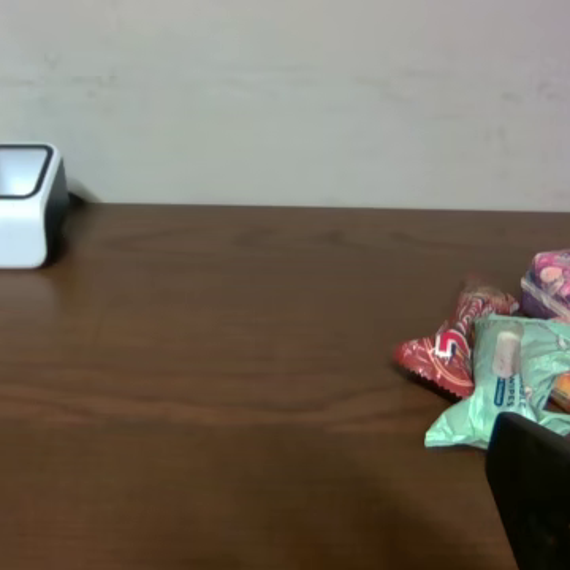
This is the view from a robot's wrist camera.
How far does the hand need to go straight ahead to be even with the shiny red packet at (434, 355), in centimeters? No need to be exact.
That'd be 20 centimeters.
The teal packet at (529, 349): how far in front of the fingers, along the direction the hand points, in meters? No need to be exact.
About 0.20 meters along the axis.
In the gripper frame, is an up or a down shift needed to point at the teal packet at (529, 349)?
In gripper coordinates, the vertical direction toward the teal packet at (529, 349) is down.
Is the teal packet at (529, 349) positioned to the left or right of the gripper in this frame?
My answer: right.
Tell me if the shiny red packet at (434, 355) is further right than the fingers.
Yes.
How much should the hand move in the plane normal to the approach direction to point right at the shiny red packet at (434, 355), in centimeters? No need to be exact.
Move the gripper 14 centimeters right and 10 centimeters down.
